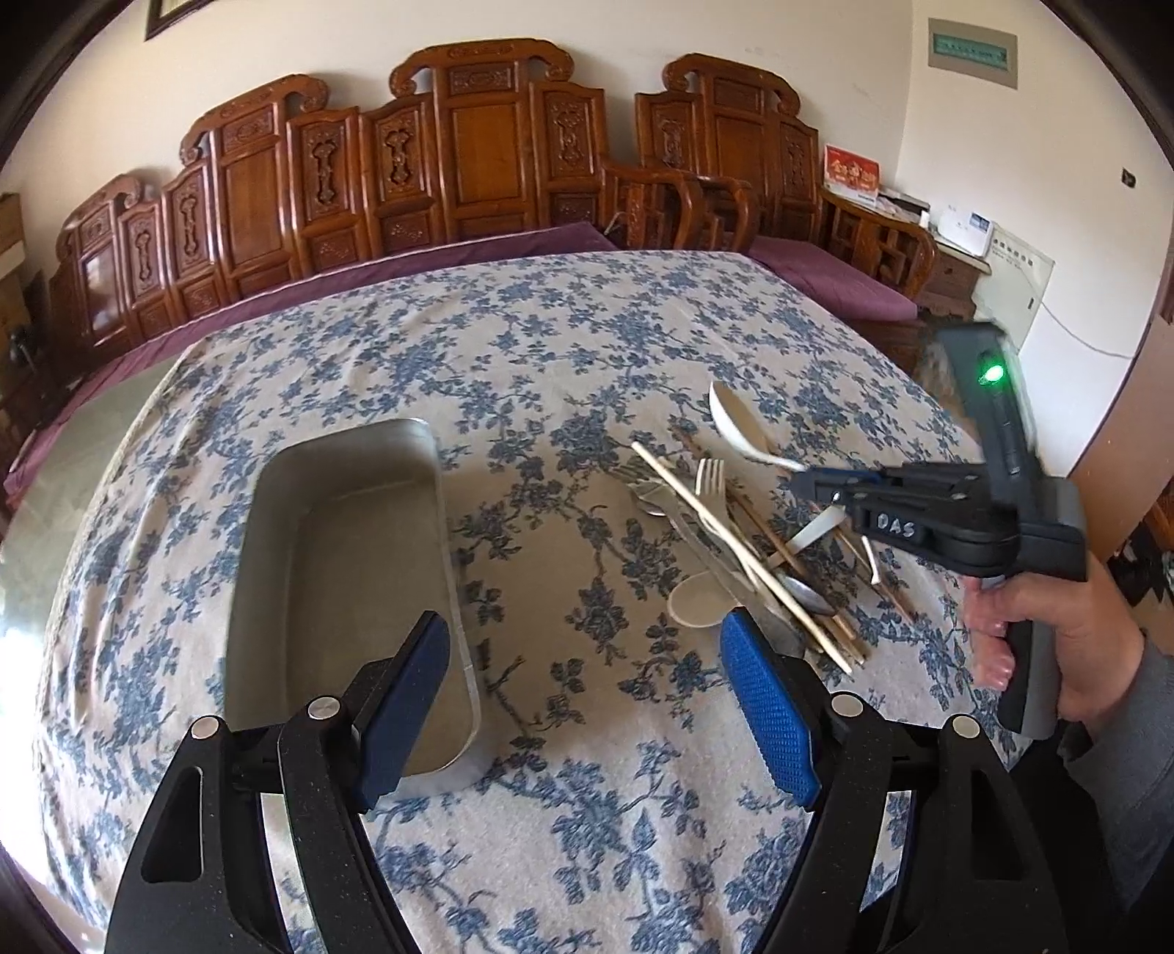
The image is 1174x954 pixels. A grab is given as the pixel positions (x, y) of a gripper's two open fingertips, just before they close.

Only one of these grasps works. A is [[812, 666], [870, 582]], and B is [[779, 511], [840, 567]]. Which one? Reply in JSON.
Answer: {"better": "B", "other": "slips"}

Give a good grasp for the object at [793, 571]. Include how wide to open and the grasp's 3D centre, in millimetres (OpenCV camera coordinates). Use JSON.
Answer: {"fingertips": [[717, 569], [772, 517]], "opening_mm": 61, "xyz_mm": [99, 26, 266]}

